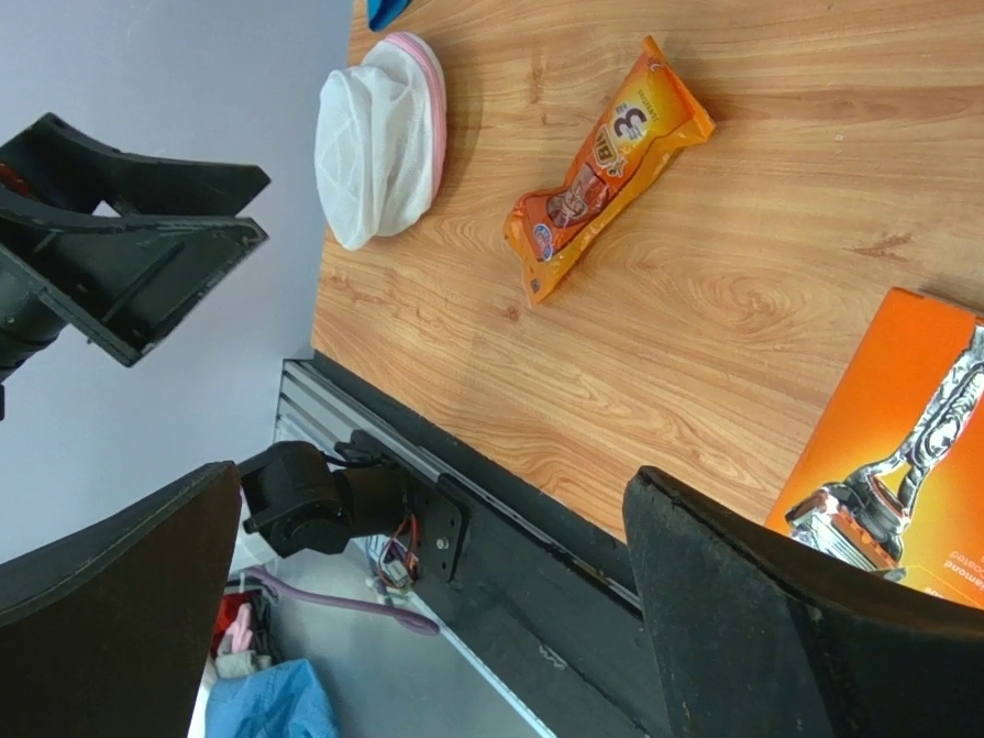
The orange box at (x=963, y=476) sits 25.1 centimetres from the gripper's fingertips.
